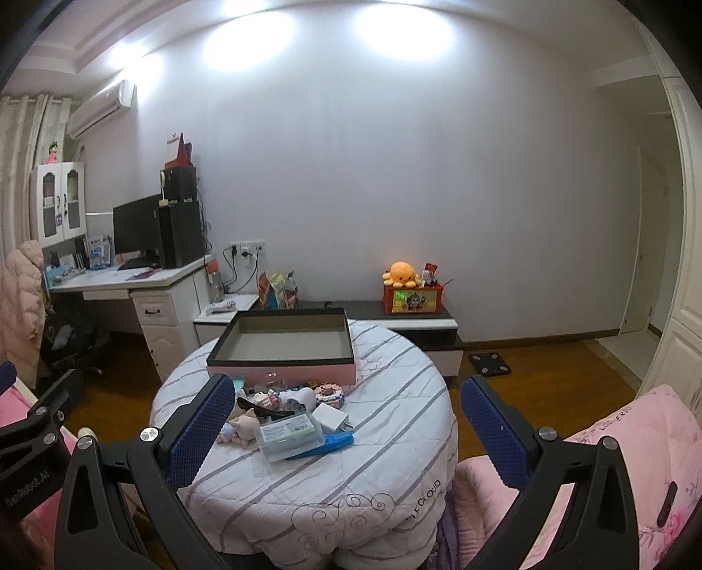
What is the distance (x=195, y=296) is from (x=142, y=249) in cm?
59.8

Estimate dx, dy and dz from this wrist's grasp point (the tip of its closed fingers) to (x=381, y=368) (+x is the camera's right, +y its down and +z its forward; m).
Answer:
(0.070, 0.102, 0.405)

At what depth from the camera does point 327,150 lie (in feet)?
4.633

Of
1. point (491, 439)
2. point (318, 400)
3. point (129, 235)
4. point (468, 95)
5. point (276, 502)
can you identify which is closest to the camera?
point (491, 439)

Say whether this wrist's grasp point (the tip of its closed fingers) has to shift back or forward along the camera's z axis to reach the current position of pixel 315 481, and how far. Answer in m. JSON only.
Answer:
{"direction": "forward", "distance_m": 0.162}

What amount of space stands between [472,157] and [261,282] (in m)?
1.520

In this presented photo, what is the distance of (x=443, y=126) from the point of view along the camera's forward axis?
133.3 centimetres

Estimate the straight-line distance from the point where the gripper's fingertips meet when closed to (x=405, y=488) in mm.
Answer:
269

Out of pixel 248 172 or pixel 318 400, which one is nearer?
pixel 318 400

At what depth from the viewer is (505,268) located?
164.6 cm

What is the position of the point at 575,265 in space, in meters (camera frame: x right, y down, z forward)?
(1.881, -0.285, 1.611)

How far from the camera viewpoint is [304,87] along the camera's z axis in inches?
49.44

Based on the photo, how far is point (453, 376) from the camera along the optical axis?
4.905ft

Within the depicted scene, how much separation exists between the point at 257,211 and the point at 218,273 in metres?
0.470

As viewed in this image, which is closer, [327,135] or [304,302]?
[327,135]

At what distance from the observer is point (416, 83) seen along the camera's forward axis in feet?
4.051

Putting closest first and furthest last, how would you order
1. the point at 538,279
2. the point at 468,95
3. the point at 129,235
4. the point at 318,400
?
the point at 318,400 < the point at 468,95 < the point at 129,235 < the point at 538,279

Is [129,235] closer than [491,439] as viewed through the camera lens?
No

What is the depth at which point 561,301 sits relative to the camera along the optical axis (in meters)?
1.724

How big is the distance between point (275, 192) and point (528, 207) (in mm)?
1687

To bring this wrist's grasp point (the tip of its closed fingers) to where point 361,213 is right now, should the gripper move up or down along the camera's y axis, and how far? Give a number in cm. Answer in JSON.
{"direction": "up", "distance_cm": 55.2}

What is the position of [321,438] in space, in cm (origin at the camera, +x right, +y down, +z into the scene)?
(-3.3, 18.7, 33.5)

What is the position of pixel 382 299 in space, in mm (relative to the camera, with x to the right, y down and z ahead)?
(234, -9, 1732)

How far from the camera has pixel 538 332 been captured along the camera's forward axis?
71.63 inches

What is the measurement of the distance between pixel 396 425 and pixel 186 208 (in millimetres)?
1562

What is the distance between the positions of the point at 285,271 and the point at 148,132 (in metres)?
1.547

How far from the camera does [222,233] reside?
5.214 feet
